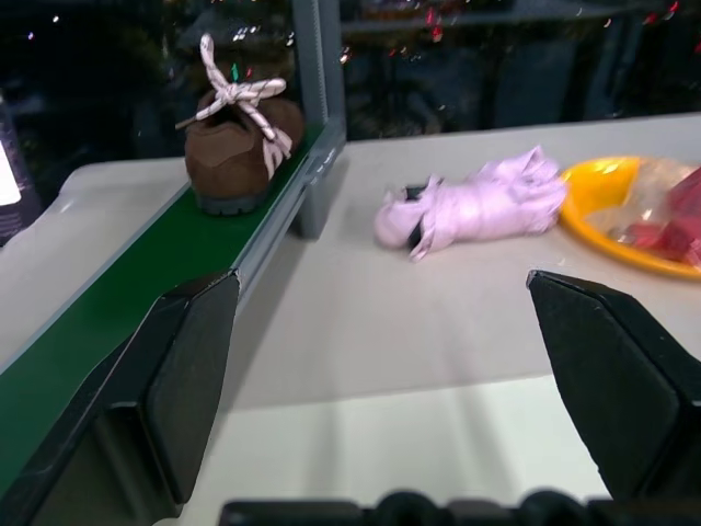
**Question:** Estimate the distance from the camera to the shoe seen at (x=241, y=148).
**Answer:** 293 millimeters

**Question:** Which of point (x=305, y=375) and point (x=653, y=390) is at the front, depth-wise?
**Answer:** point (x=653, y=390)

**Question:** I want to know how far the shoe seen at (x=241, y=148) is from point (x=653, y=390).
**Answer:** 277 millimeters

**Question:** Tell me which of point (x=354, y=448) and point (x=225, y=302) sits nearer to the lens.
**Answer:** point (x=225, y=302)

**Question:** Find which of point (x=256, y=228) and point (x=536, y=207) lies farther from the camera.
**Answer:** point (x=536, y=207)

